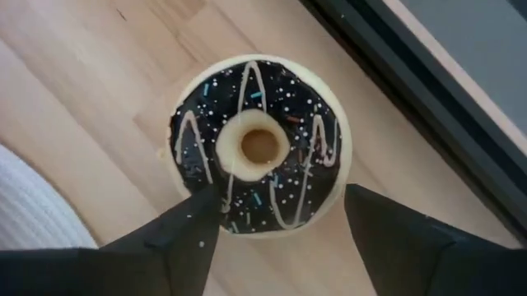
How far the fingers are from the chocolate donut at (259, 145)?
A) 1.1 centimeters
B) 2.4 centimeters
B
